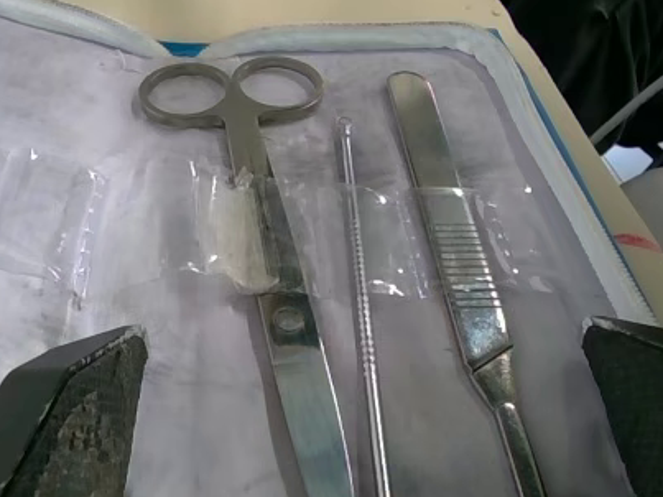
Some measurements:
> How far away from the viewer does the spot at (530,376) sit (centimeters)? Just the number.
10.6
> Estimate the camera's range to the spot at (301,348). Give it in centimeters. Just the number.
10.5
> What's the camera depth reading for the spot at (601,479) (centimeters)? Just the number.
9.5
> Please compare the spot at (438,362) and the spot at (477,213) and say which is nearer to the camera.
spot at (438,362)
